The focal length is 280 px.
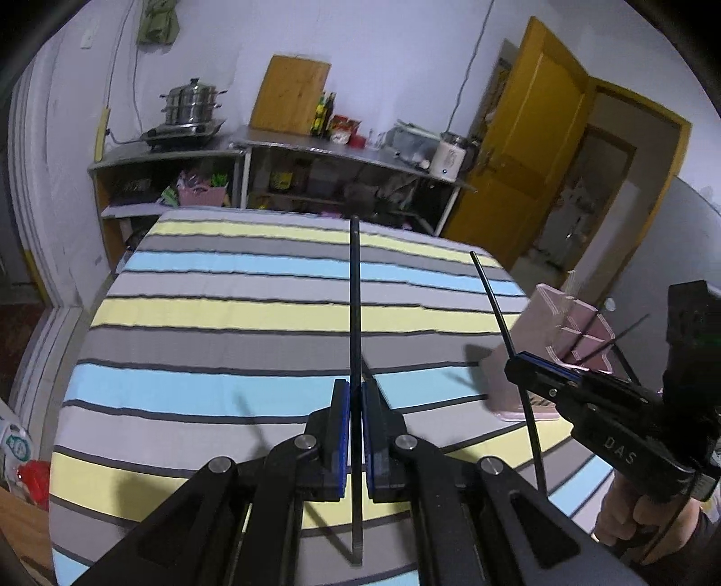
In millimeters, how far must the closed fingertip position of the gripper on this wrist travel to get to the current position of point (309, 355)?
169

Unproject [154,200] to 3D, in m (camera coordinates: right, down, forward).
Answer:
(-0.914, -0.518, 0.924)

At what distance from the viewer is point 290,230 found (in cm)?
46.9

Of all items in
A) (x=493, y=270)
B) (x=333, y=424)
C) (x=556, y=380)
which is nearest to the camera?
(x=333, y=424)

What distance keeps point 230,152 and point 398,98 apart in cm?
100.5

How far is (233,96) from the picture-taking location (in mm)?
987

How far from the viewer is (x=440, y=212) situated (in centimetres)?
139.8

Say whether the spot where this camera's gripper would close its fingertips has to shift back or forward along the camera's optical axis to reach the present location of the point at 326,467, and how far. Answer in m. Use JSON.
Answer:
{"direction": "back", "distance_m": 0.057}

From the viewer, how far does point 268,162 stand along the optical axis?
120.2 centimetres

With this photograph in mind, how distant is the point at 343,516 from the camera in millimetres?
181

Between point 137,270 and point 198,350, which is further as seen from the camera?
point 137,270

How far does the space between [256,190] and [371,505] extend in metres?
1.451

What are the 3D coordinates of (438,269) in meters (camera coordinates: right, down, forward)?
(0.156, -0.088, 0.512)

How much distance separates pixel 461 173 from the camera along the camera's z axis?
1.211 meters

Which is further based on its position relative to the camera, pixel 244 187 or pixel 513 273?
pixel 513 273

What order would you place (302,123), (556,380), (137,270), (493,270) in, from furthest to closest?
(302,123)
(493,270)
(137,270)
(556,380)

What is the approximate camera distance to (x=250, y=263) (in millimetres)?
373

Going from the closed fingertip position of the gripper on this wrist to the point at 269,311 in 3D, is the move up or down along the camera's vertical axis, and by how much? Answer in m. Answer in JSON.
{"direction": "up", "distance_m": 0.039}

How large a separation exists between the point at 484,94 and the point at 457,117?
0.920 ft

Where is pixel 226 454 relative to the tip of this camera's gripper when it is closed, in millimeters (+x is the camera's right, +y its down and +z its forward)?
(-109, 82, 61)

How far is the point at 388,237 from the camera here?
1.796 feet

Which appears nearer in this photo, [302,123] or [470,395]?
[470,395]

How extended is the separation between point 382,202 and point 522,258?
231.3 cm

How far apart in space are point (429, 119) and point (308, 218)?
1.387 meters

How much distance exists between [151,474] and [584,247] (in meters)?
3.421

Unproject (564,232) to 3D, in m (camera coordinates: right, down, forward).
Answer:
(2.944, -1.169, 2.993)

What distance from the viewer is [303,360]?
0.933ft
